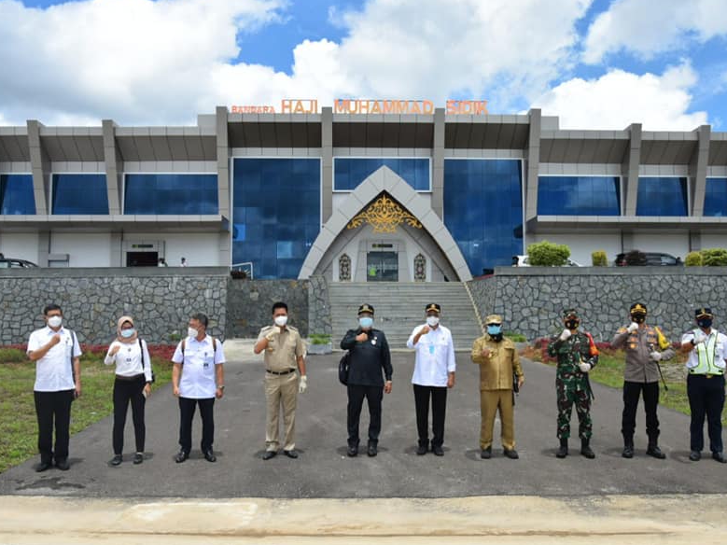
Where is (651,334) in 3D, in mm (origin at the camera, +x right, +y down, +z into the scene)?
(3605, 775, 6792)

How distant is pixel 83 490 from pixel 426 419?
3.92m

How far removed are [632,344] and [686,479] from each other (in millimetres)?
1632

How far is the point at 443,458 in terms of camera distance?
6801 millimetres

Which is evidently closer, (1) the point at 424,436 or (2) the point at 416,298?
(1) the point at 424,436

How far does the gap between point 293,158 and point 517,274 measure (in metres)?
15.1

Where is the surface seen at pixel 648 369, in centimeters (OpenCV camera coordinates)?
(353, 120, 673)

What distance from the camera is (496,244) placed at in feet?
96.6

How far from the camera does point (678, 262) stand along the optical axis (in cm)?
2373

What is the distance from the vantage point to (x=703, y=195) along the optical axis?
29.4 meters

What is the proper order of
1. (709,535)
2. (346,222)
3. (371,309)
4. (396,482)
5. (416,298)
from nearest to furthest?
(709,535) < (396,482) < (371,309) < (416,298) < (346,222)

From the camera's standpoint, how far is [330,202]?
2908 cm

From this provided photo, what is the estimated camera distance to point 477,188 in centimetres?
2967

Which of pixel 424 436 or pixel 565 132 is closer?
pixel 424 436

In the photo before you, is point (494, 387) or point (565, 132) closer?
point (494, 387)

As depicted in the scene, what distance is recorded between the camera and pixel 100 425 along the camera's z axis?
8841 mm

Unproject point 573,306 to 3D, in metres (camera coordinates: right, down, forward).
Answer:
(7.54, 1.22, 19.58)

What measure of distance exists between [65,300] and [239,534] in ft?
60.5

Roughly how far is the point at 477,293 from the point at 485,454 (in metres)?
15.7

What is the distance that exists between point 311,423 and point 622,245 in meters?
26.3

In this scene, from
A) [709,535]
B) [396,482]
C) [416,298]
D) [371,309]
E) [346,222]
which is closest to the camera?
[709,535]

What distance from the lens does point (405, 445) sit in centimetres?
741

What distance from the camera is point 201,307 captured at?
20.2 m
